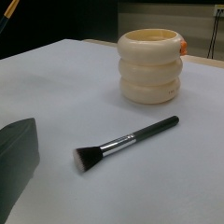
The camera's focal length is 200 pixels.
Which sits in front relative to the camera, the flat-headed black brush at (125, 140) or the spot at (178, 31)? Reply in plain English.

The flat-headed black brush at (125, 140) is nearer.

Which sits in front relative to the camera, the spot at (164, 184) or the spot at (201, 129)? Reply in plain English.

The spot at (164, 184) is nearer.

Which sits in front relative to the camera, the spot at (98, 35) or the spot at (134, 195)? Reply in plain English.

The spot at (134, 195) is nearer.

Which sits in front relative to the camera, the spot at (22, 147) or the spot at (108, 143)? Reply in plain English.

The spot at (22, 147) is nearer.

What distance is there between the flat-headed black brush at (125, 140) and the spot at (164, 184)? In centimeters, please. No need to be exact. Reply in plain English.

7 centimetres or so.

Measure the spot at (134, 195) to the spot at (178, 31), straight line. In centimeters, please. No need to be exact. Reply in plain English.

Looks like 155 centimetres.

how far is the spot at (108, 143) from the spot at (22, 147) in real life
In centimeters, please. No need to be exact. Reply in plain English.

Close to 17 centimetres.

